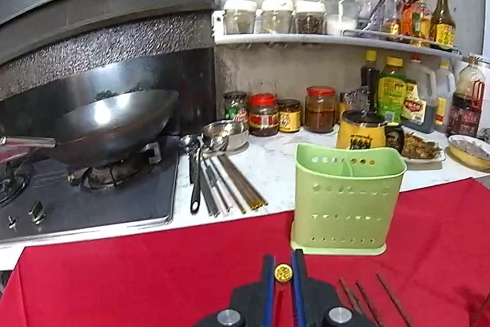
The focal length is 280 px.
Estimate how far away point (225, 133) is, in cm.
68.1
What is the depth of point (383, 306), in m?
0.308
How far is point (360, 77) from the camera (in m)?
0.829
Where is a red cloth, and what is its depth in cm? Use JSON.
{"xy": [144, 298], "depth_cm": 31.0}
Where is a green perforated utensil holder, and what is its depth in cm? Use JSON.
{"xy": [347, 200], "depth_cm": 34.0}
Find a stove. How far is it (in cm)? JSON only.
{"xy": [66, 198], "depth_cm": 48.9}
